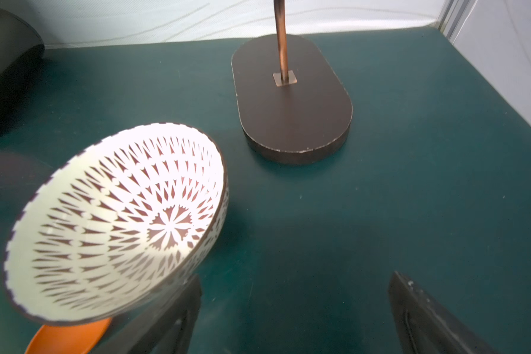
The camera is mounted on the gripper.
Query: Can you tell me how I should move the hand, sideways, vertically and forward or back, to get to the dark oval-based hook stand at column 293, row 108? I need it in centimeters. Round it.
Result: 0 centimeters right / 5 centimeters up / 18 centimeters forward
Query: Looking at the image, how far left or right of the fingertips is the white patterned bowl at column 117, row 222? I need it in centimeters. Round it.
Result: 13 centimeters left
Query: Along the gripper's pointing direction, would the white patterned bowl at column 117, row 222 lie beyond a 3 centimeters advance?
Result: Yes
